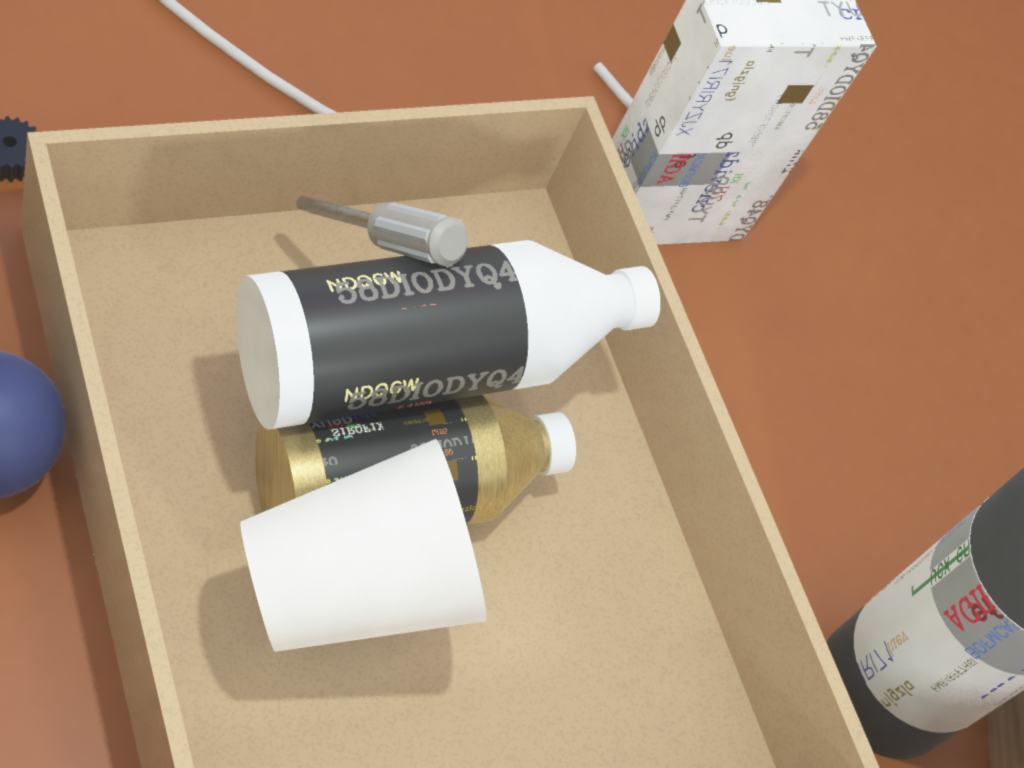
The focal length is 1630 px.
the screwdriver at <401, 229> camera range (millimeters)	740
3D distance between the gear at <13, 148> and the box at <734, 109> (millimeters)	371
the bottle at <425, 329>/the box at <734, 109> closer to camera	bottle
